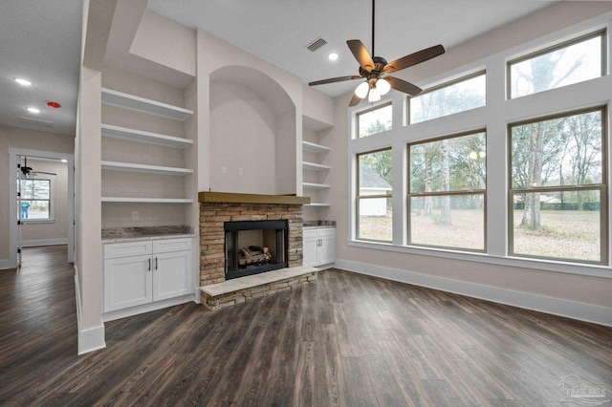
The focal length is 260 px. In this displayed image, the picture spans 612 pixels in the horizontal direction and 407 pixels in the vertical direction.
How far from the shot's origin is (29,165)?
8953 millimetres

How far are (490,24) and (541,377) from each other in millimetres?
4098

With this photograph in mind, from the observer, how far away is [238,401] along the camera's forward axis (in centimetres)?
172

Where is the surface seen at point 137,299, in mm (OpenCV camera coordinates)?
(-1982, 1129, 3094)

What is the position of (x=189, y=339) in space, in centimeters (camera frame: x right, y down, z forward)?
(-113, 132, 255)

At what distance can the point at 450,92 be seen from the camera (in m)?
4.16

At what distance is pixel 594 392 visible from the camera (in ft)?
5.90

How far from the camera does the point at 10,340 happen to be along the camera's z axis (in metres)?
2.55

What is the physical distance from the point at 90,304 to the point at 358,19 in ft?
14.1

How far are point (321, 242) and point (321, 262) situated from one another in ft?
1.35

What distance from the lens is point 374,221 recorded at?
5238mm

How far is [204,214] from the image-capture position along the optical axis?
3.57m

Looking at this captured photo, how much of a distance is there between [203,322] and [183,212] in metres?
1.72

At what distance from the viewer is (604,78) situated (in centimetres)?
289

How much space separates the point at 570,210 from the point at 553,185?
340mm

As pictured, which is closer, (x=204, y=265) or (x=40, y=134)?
(x=204, y=265)

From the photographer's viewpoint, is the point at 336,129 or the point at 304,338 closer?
the point at 304,338

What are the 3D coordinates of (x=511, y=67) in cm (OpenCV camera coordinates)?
(280, -186, 359)

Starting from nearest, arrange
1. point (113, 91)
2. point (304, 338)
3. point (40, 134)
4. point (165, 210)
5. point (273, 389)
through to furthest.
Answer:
point (273, 389) → point (304, 338) → point (113, 91) → point (165, 210) → point (40, 134)

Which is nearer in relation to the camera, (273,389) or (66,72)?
(273,389)

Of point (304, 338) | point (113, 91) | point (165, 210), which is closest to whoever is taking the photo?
point (304, 338)

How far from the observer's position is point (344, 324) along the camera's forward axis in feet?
9.49

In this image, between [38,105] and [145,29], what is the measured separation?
12.3 feet
